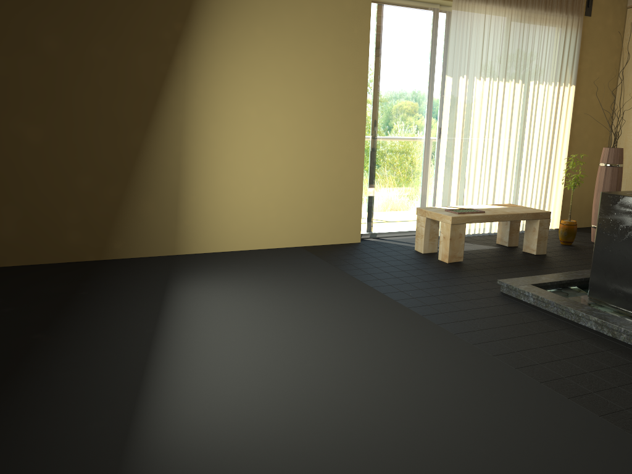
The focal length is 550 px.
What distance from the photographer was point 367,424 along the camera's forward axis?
2103mm

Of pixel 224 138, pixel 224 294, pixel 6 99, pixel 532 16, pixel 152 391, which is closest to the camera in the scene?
pixel 152 391

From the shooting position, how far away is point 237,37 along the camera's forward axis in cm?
450

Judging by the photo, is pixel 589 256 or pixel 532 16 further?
pixel 532 16

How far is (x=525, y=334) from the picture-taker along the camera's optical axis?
121 inches

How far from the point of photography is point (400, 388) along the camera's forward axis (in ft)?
7.86

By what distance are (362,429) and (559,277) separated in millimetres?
2527

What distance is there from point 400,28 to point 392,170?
1365 mm

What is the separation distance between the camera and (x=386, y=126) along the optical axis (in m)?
5.41

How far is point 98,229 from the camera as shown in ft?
14.2

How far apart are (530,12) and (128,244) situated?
4532mm

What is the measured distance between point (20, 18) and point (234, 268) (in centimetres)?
234

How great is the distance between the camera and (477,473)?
1823 millimetres

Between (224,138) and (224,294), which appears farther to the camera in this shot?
(224,138)

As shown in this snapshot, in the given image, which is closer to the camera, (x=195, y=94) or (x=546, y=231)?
(x=195, y=94)

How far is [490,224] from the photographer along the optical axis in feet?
19.4

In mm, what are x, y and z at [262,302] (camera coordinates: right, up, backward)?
(-339, -471, -3477)

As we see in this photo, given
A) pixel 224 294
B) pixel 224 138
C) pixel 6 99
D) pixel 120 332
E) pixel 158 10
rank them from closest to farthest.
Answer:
pixel 120 332, pixel 224 294, pixel 6 99, pixel 158 10, pixel 224 138

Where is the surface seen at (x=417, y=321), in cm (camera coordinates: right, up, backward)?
(60, -55, -323)

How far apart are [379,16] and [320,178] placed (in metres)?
1.64

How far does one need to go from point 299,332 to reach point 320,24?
2.94 m

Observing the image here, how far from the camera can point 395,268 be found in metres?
4.39

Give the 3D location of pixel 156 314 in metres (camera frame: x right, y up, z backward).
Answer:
(-0.94, -0.50, -3.21)
